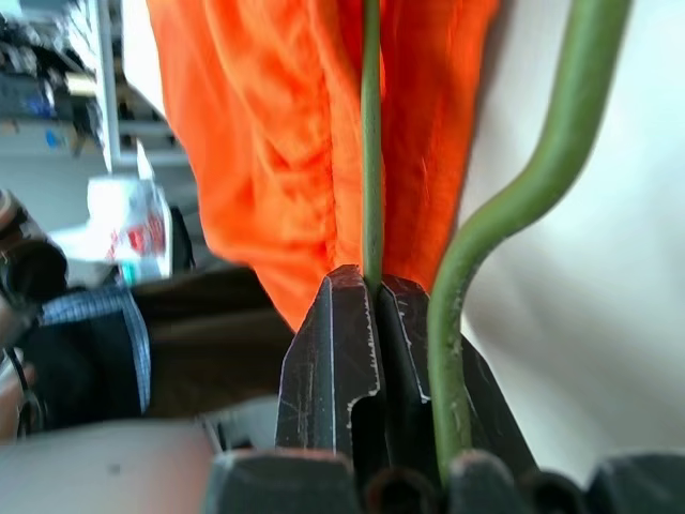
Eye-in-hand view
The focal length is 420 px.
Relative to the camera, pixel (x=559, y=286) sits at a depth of 9.7 centimeters.
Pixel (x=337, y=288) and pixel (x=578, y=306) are 5.9 centimeters apart.
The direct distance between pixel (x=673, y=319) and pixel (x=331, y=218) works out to 7.7 centimeters.
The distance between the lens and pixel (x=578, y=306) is 9.5 centimeters.
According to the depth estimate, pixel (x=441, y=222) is 10.6 centimeters from the camera.
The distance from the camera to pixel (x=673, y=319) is 8.3 centimeters.
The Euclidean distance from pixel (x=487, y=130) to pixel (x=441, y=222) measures 2.4 centimeters.
